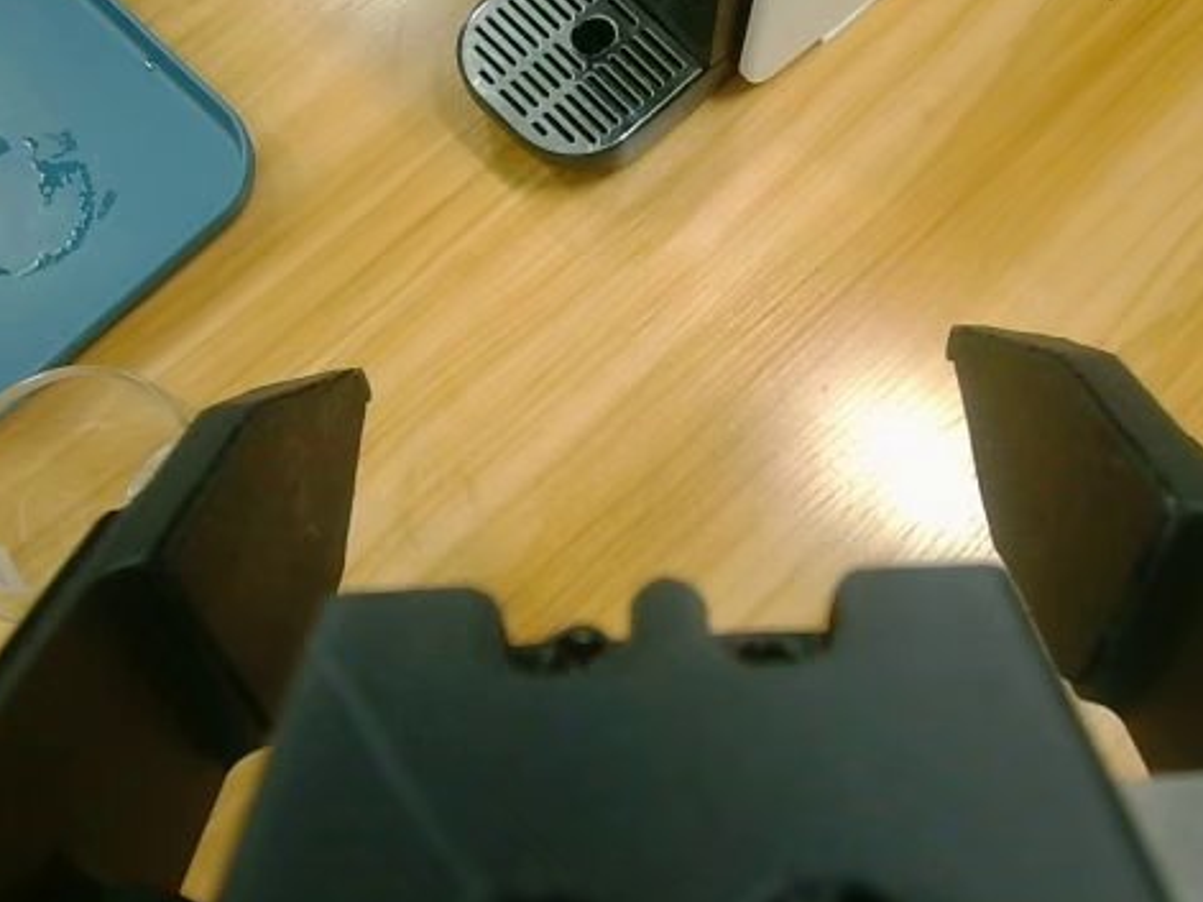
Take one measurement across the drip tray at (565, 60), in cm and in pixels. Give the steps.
Real size: about 7.3 cm
Edges: (512, 129), (631, 3)
Size in the image = sqrt((631 - 512)^2 + (129 - 3)^2) = 173 px
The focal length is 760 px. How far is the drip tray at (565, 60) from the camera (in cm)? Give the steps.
Depth = focal length * real size / size in the image = 760 * 7.3 / 173 = 32.1 cm
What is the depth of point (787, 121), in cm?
33.1
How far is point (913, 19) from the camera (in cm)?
34.3
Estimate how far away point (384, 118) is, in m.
0.322
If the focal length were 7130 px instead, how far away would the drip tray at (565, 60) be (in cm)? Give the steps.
Depth = focal length * real size / size in the image = 7130 * 7.3 / 173 = 300.9 cm
